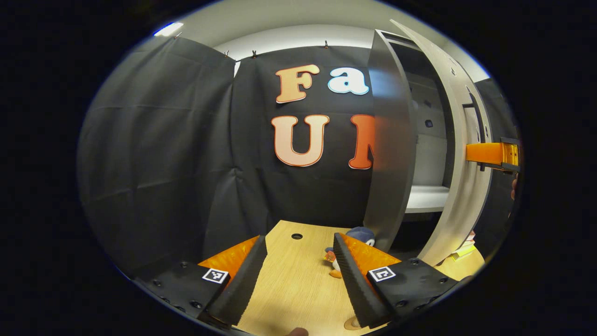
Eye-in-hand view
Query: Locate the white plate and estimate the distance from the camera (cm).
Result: This photo doesn't show any white plate.
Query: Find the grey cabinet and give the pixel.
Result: (392,154)
